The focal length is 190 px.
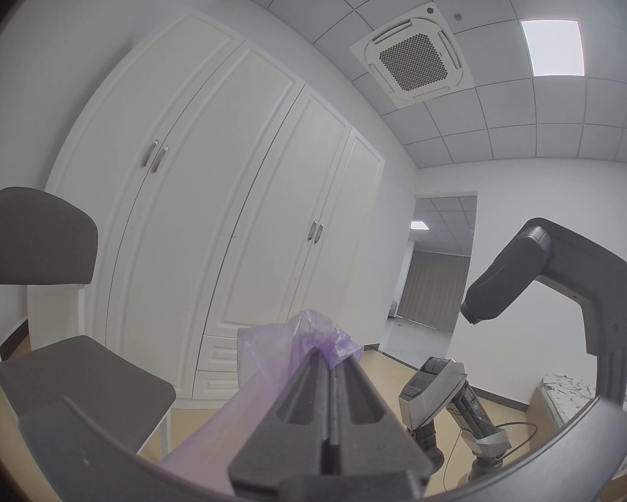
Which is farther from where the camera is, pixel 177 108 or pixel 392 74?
pixel 392 74

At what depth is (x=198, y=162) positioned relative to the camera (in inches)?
25.93

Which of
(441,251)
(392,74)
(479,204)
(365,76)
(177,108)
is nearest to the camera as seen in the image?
(177,108)

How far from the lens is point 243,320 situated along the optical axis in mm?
850

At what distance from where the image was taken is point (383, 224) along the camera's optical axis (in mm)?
2330

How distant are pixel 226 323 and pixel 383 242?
2056mm

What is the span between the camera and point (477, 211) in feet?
6.381

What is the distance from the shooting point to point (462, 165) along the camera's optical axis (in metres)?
2.219

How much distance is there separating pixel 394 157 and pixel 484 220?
1.447 meters

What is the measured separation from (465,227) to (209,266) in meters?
5.331

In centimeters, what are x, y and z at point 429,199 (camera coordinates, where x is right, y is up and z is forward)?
(240.1, 108.3, 358.2)

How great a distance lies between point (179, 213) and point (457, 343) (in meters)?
2.732

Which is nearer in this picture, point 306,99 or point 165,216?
point 165,216

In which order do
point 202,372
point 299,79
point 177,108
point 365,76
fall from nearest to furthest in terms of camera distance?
point 177,108, point 202,372, point 299,79, point 365,76

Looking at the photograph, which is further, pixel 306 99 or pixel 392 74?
pixel 392 74

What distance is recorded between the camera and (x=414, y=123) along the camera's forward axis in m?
1.985

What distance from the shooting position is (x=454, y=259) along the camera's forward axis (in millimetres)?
4769

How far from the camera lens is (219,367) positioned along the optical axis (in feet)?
2.586

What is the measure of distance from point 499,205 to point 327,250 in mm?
2339

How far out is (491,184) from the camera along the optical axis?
1838mm

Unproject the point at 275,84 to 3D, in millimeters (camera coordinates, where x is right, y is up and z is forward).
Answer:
(-201, 819, 776)

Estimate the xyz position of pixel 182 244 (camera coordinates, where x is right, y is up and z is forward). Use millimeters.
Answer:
(-502, 23, 668)

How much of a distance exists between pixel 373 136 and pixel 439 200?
237.1cm
